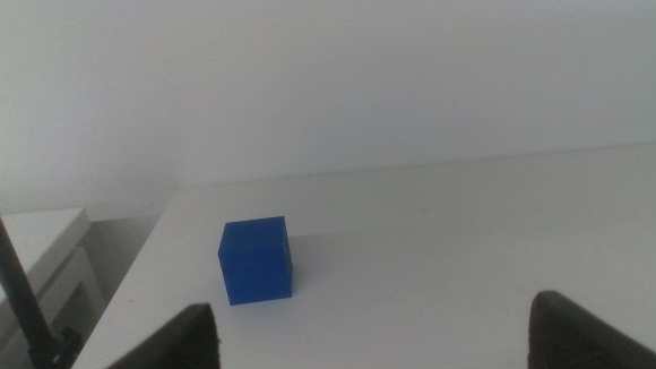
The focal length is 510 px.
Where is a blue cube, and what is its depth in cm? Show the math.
Location: (256, 262)
Opposite edges: (250, 220), (261, 301)
Size in pixels = √((261 - 250)² + (301 - 220)²) = 82 px
True size ≈ 6.8 cm
Depth = focal length × true size / size in pixels = 510 × 6.8 / 82 = 42.3 cm
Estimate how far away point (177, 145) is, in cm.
62.2
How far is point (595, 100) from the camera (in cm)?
61.1
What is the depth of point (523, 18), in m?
0.567
